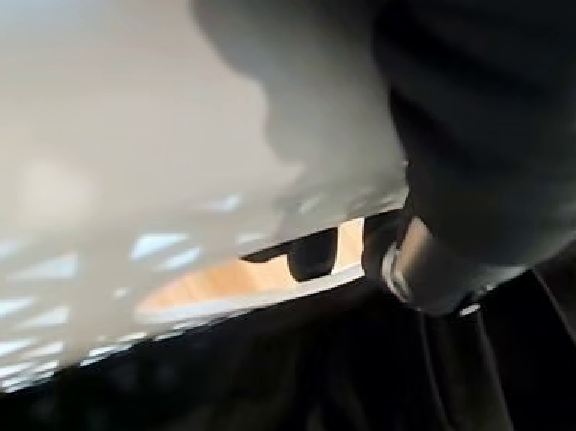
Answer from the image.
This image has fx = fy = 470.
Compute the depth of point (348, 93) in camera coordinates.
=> 6.7 centimetres
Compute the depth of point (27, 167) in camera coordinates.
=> 5.2 centimetres
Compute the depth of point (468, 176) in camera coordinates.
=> 6.2 centimetres
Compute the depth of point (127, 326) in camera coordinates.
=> 10.9 centimetres
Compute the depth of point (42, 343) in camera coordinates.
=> 9.5 centimetres
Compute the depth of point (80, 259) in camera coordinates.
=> 6.5 centimetres
